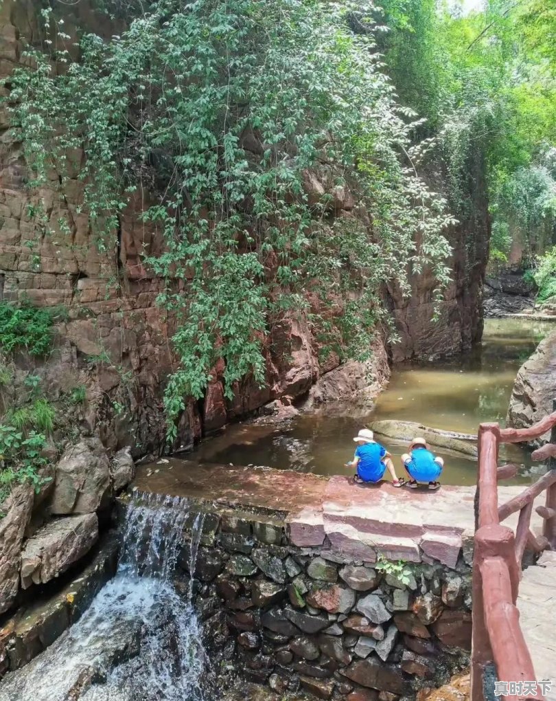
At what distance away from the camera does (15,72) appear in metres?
6.24

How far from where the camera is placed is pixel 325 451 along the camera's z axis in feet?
28.0

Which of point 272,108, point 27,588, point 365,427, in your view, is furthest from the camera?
point 365,427

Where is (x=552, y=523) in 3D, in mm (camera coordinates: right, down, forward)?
(2154, 1353, 3844)

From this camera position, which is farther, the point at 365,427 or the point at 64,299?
the point at 365,427

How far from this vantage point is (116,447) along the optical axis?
737 centimetres

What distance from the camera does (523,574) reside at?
342 centimetres

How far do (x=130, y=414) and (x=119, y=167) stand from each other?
3746mm

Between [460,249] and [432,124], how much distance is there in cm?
487

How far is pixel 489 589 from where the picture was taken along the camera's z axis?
1.81 m

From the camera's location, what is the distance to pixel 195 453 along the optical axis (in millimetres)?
8383

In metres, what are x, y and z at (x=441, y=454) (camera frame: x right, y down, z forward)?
(2.76, 1.76, 8.30)

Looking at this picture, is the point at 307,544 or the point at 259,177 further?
the point at 259,177

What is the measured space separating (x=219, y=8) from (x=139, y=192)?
2921 millimetres

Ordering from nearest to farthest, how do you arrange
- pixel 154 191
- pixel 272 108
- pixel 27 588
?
pixel 27 588 < pixel 272 108 < pixel 154 191

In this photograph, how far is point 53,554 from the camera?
17.2 feet

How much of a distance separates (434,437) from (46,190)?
24.1ft

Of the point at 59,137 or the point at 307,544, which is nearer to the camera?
the point at 307,544

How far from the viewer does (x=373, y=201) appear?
8.22 metres

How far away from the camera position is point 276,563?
5340 millimetres

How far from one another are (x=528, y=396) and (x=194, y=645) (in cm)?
687

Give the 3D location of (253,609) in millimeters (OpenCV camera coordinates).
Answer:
(-269, 2858, 5410)

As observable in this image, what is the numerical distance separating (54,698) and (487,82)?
62.1 ft
